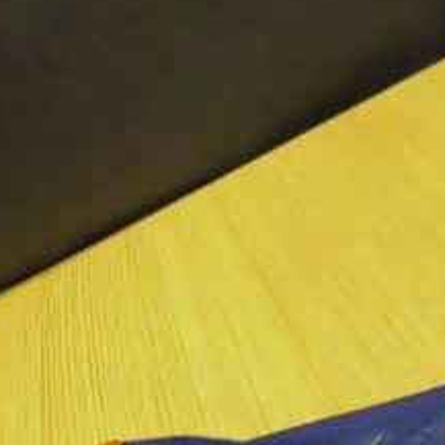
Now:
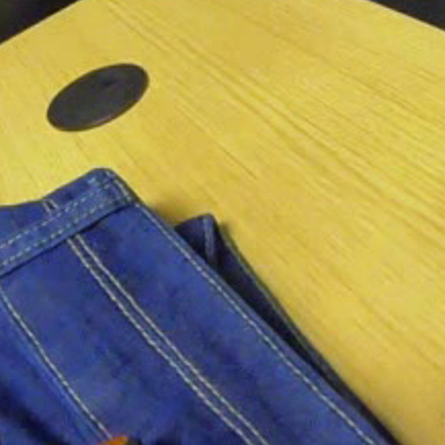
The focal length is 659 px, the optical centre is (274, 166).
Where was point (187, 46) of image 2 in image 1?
out of view
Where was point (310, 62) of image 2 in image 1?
out of view
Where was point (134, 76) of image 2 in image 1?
out of view
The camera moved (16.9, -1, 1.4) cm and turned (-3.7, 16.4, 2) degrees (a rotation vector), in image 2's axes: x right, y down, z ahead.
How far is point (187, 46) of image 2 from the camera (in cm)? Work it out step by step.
Match in image 1: out of view, so can't triangulate
Depth by eye ≈ 34.1 cm
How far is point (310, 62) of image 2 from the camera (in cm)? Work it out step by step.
Match in image 1: out of view, so can't triangulate
Depth by eye ≈ 29.7 cm
